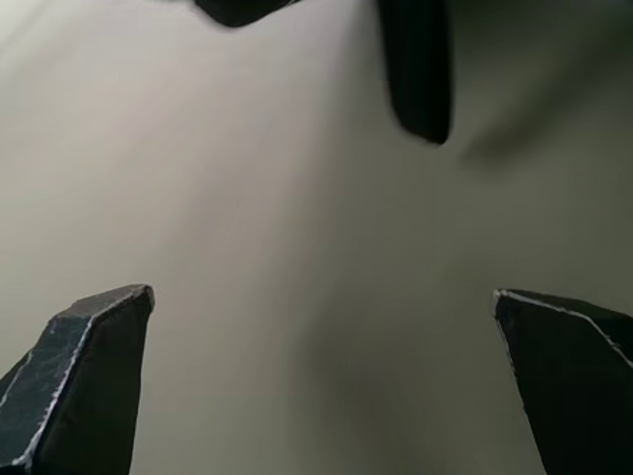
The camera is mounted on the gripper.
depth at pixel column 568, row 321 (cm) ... 8.2
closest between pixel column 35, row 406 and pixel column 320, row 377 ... pixel column 35, row 406
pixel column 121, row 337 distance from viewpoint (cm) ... 8.1
